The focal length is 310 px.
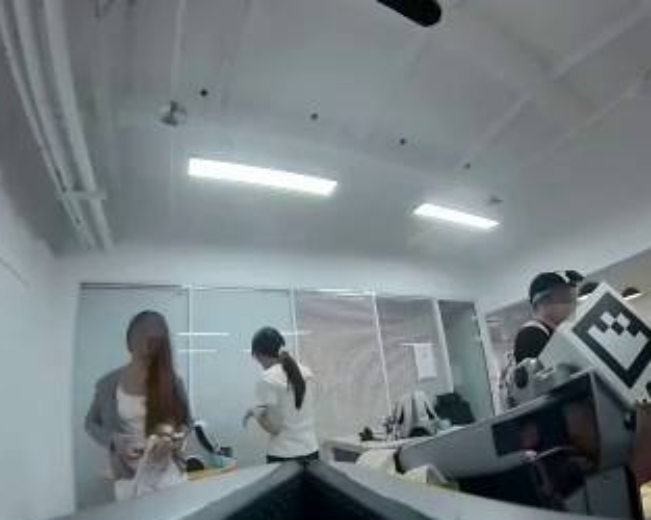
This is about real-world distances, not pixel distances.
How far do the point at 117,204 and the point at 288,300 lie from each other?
2193 mm

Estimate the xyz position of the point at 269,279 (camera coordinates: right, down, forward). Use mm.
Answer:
(-631, 215, 3494)

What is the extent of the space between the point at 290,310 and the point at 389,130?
7.595ft

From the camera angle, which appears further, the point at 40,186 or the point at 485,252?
the point at 485,252

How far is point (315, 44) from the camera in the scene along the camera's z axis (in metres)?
2.480

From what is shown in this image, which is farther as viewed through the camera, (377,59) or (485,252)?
(485,252)

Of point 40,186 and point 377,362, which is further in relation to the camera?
point 377,362

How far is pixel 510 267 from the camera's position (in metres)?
4.820

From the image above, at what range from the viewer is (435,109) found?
10.649 feet

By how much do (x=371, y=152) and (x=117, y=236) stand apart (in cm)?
286.2

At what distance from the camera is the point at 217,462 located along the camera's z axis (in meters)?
1.819

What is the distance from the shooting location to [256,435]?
270.7 cm

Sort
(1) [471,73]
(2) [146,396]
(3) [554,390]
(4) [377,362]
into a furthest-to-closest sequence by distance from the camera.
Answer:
(4) [377,362] → (1) [471,73] → (2) [146,396] → (3) [554,390]

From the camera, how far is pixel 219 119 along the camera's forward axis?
2.792 metres

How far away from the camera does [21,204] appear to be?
1868 mm

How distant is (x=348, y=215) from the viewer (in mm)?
4330

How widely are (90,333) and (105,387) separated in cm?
170.9

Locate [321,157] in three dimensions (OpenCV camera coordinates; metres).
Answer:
(-0.038, -1.107, 3.363)

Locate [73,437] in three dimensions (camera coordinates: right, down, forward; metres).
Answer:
(-2.201, 1.483, 1.969)

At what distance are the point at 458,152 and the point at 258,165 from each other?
273.2 cm

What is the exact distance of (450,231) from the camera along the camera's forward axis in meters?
5.185

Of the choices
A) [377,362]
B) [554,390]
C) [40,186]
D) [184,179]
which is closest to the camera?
[554,390]

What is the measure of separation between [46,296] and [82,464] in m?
1.571
